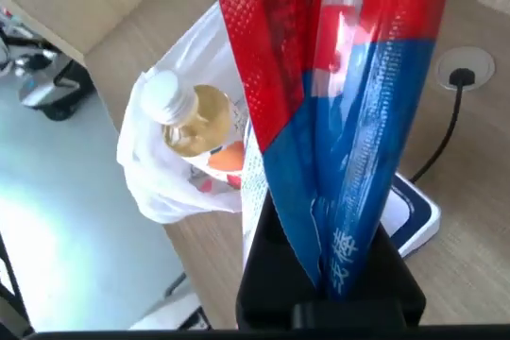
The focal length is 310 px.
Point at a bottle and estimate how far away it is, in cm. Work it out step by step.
Position in the image: (202, 122)
Opposite edges: (180, 155), (218, 90)
Size in pixels = sqrt((218 - 180)**2 + (155 - 90)**2) = 75 px
Actual size ~ 6.5 cm
Depth = focal length * actual size / size in pixels = 310 * 6.5 / 75 = 26.9 cm
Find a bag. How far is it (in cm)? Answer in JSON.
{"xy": [176, 192], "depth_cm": 33.2}
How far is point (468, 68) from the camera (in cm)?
33.3
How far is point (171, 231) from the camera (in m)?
0.410
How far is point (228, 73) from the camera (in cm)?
41.8
